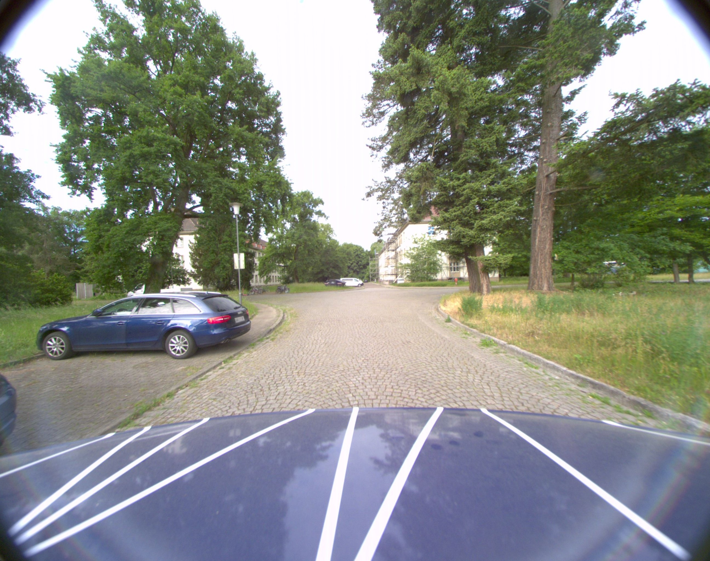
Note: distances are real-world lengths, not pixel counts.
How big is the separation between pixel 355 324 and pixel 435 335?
118 inches

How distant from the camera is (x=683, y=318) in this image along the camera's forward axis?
6.35m

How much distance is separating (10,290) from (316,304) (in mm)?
21064

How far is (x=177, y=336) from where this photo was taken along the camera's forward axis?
5.63 m

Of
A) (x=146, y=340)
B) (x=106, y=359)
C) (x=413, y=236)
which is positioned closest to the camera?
(x=146, y=340)

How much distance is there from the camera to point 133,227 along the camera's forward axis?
57.1ft

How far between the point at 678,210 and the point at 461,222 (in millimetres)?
13585

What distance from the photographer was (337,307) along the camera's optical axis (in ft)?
49.3

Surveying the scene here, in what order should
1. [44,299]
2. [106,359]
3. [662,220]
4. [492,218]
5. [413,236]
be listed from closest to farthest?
[106,359]
[492,218]
[662,220]
[44,299]
[413,236]

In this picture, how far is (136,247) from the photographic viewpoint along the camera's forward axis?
17382 millimetres

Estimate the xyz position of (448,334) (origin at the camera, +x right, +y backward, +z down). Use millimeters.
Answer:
(2784, -7566, 1538)

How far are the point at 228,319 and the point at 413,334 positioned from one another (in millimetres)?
5093

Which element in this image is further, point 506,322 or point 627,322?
point 506,322

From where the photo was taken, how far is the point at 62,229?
6018 cm

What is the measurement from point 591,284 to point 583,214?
5564 mm

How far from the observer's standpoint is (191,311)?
5.54m

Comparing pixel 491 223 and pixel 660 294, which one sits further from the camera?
pixel 660 294

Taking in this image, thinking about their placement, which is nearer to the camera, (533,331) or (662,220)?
(533,331)

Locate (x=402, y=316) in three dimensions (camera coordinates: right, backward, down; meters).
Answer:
(2.04, -11.02, 1.47)

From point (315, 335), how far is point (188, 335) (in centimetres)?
340

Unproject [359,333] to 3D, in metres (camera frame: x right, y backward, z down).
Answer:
(0.11, -7.86, 1.59)

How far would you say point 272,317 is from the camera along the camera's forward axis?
39.1ft

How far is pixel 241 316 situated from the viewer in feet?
21.0
